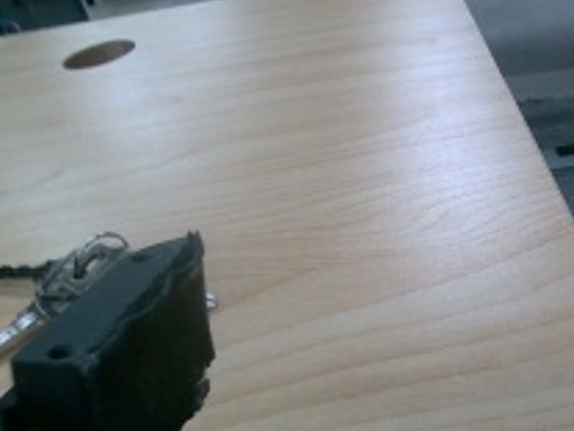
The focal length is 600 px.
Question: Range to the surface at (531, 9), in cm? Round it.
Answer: 204 cm

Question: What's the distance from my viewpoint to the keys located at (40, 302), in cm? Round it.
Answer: 22 cm

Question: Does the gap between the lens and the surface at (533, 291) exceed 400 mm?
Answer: no

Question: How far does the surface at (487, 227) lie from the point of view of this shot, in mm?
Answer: 196 mm

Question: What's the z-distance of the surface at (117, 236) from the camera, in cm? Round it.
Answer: 24 cm

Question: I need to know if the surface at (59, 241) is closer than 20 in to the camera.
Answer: yes

